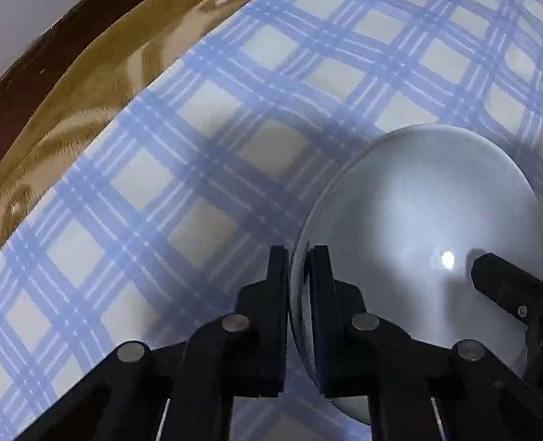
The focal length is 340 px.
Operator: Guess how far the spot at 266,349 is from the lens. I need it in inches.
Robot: 3
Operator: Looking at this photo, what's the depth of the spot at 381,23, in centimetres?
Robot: 19
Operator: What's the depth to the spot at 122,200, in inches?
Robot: 7
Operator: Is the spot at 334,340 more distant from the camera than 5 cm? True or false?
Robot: true
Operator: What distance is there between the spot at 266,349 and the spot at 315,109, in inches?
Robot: 5
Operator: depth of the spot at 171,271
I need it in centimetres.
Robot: 16
